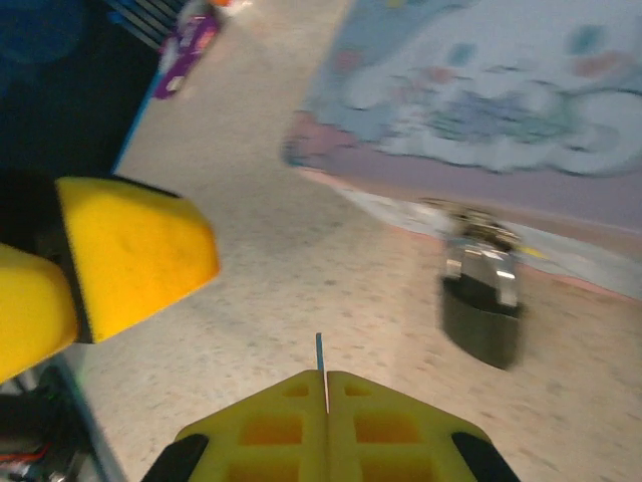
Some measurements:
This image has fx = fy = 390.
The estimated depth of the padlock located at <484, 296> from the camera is 14 centimetres.
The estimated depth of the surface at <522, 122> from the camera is 10 centimetres.
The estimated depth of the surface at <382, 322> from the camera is 19 centimetres.
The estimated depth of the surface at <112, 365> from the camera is 38 centimetres.
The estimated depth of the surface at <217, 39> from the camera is 53 centimetres.
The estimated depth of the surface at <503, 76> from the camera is 11 centimetres.
